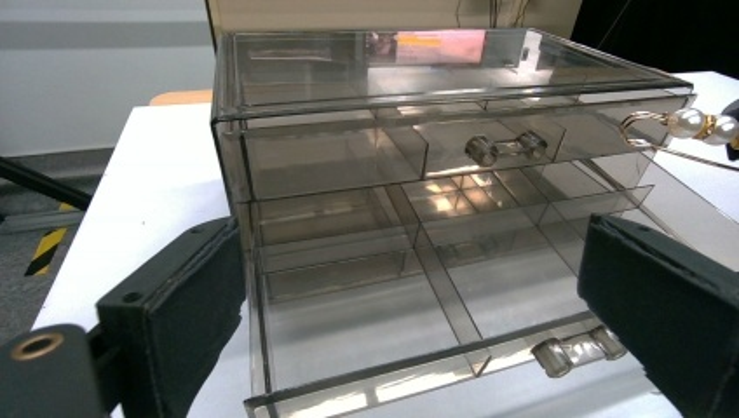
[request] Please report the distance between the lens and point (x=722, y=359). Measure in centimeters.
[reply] approximately 6.0 cm
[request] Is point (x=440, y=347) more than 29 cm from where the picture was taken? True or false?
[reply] false
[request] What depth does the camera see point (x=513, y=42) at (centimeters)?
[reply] approximately 25.9 cm
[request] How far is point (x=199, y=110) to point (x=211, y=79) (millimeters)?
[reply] approximately 1005 mm
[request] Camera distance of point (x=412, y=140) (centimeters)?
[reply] approximately 15.8 cm
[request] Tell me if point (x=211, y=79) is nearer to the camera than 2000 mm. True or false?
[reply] true
